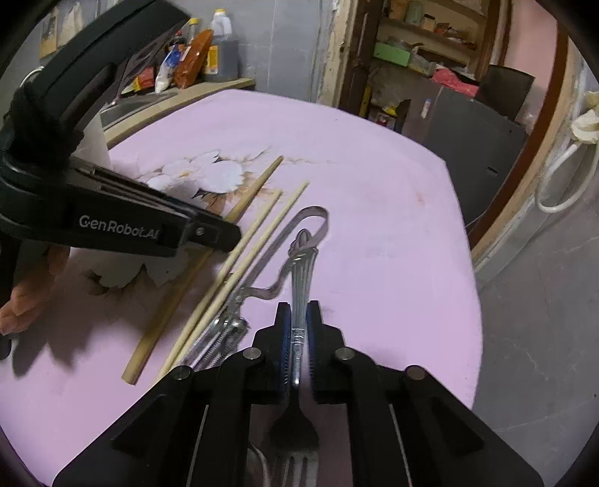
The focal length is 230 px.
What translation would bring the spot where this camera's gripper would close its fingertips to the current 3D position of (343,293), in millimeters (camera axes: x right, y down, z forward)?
(28, -10, 9)

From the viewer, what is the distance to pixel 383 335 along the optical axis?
0.121m

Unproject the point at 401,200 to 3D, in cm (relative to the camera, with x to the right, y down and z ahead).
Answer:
(10.2, -4.8, 20.5)

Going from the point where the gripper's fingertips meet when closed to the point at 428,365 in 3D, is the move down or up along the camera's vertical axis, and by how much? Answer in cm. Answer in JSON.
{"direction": "down", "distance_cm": 3.2}

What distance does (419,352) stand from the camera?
115mm

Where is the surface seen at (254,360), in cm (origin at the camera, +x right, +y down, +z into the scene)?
(-1.5, 3.8, 7.2)

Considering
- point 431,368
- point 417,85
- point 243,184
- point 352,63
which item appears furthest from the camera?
point 417,85

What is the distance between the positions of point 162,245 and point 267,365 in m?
0.058

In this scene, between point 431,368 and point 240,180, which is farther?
point 240,180

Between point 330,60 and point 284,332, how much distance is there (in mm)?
668

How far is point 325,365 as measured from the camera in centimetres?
7.4

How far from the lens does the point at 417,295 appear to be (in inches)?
5.51

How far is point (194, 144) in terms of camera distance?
0.788 feet

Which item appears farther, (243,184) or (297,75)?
(297,75)

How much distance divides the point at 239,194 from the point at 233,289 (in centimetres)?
9.0

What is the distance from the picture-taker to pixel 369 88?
1.239 m

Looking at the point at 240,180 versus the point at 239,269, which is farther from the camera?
the point at 240,180

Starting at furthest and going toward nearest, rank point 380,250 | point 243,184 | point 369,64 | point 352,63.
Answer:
point 369,64 > point 352,63 > point 243,184 > point 380,250

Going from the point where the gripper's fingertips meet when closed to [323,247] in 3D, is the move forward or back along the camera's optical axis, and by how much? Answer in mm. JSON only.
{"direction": "forward", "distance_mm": 30}

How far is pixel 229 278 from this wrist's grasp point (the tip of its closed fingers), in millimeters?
47

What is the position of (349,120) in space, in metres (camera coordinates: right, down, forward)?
(0.087, -0.215, 0.331)

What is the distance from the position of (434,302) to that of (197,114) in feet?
1.340

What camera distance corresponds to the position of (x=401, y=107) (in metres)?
1.200

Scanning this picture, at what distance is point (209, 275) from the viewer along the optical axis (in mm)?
137

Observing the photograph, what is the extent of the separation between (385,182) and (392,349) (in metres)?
0.172

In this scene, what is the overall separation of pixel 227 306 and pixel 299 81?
65.9cm

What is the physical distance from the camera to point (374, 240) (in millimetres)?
168
